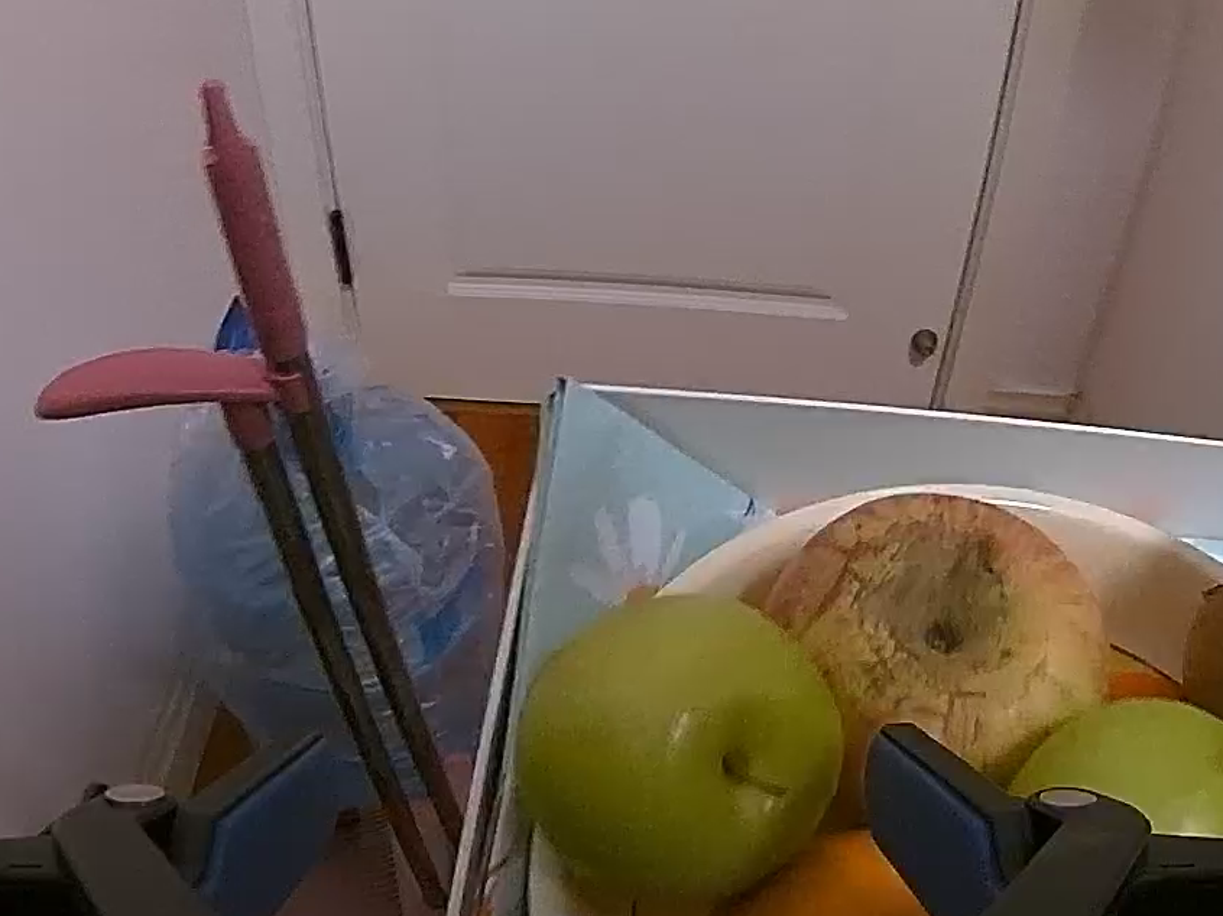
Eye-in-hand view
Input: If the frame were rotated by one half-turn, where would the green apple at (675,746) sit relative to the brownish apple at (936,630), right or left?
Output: right
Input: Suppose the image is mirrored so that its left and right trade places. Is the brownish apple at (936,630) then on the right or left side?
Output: left
